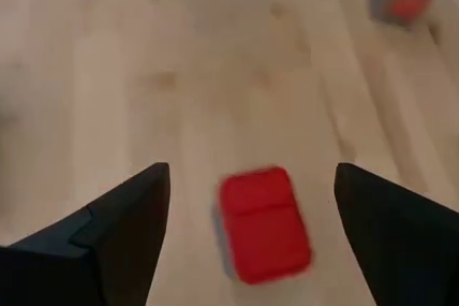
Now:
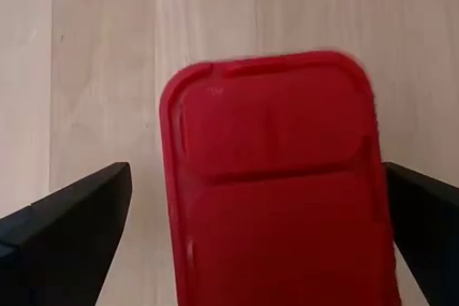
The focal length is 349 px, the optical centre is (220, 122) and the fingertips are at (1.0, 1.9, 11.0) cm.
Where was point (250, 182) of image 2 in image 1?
[253, 214]
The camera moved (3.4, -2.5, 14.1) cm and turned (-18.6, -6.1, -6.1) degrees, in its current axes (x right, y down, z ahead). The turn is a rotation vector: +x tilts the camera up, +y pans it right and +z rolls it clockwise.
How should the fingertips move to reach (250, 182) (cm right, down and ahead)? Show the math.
Match in image 1: (253, 214)
Lens distortion: small
Corrected for the turn = (253, 214) rotated by (18.6, 6.1, 6.1) degrees = (286, 104)
Disparity in y = 104 - 182 = -78 px
Pixels from centre = 104 - 122 = -18 px
Depth = (focal length * move down - pixels from centre * move ahead) / disparity = (349 * (-2.5) - (-18) * 14.1) / (-78) = (-872.5 - (-253.8)) / (-78) = -618.7 / (-78) = 7.9 cm
Right of the camera = (x - centre x) * depth / focal length = (250 - 220) * 7.9 / 349 = 0.7 cm
Down from the camera = (y - centre y) * depth / focal length = (182 - 122) * 7.9 / 349 = 1.4 cm
From the fingertips = (right, down, depth) - fingertips = (0.7, 1.4, 7.9) - (1.0, 1.9, 11.0) = (-0.3, -0.5, -3.1) cm
If I closed now, would that point be between the fingertips? maybe
